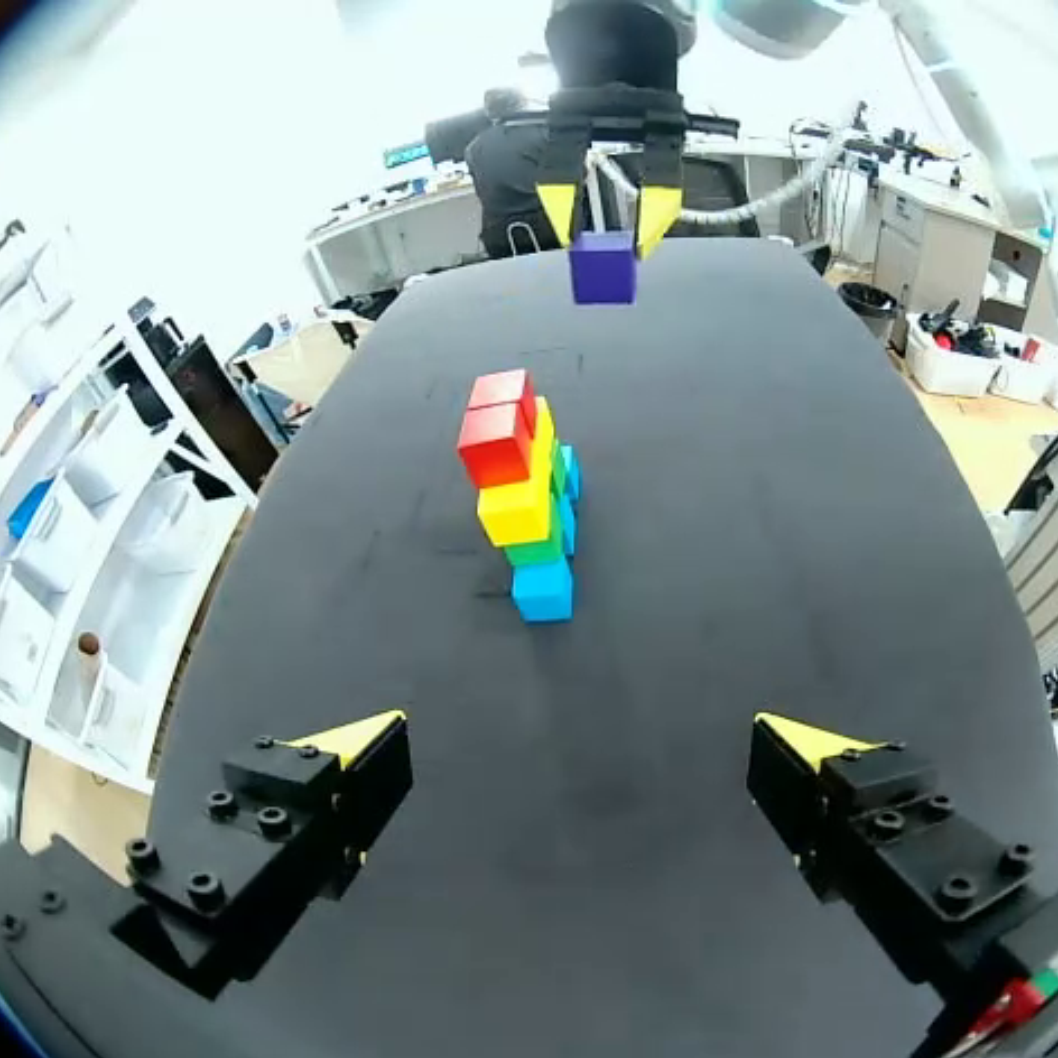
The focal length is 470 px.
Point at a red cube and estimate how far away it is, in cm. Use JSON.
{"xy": [494, 447], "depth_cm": 22.1}
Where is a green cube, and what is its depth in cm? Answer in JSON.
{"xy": [543, 550], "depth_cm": 26.4}
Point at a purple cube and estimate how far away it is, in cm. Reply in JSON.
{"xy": [604, 256], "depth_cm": 18.9}
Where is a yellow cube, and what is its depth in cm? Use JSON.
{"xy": [514, 509], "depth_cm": 23.2}
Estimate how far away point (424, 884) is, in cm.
20.1
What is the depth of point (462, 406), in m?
0.45
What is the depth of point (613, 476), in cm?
35.7
